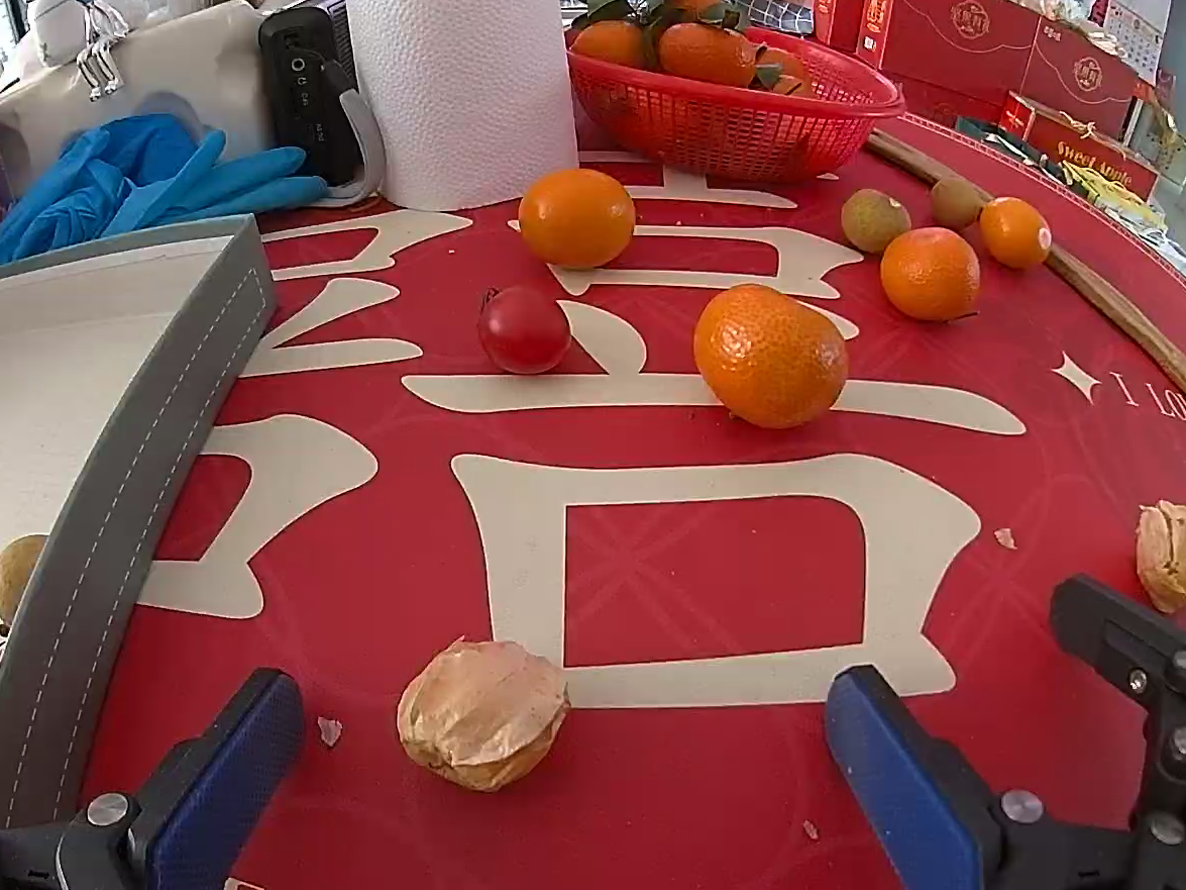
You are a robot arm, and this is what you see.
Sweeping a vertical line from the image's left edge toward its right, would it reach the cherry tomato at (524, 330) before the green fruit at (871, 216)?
yes
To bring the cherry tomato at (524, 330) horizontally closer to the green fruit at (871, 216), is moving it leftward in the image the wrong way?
yes
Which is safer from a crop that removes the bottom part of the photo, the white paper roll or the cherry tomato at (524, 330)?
the white paper roll
